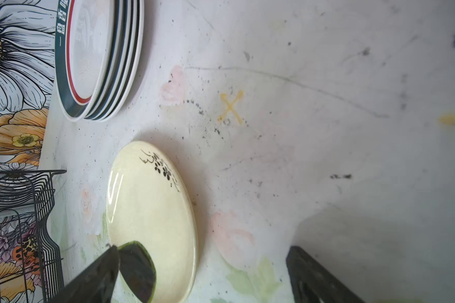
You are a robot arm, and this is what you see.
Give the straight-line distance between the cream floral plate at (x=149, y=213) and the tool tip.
0.108 meters
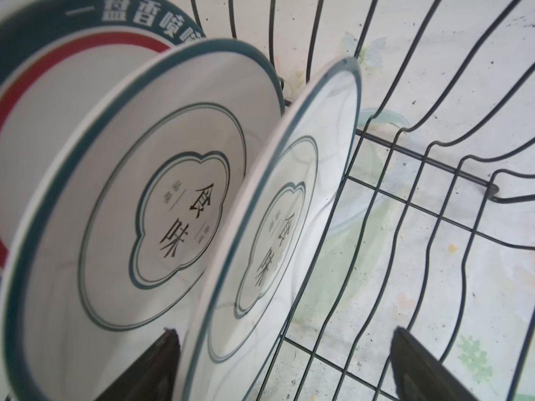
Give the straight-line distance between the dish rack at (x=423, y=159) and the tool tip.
0.200 meters
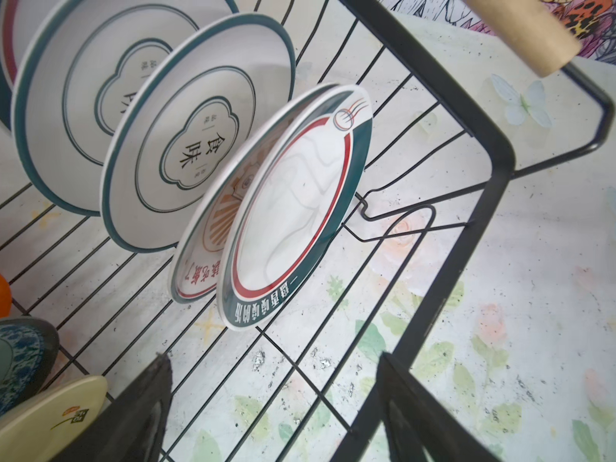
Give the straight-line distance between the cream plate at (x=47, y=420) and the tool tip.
0.122 meters
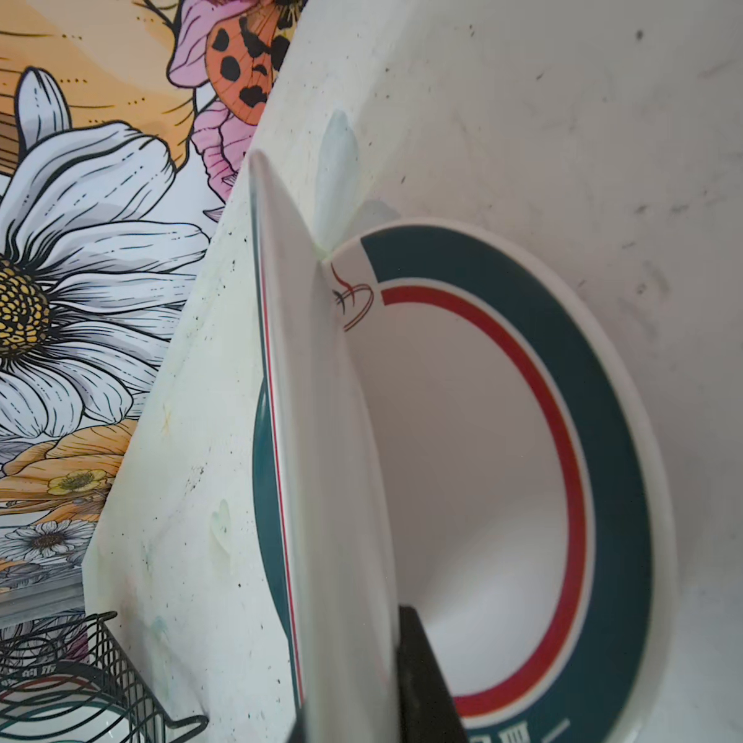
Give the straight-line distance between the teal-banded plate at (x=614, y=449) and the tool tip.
0.068 meters
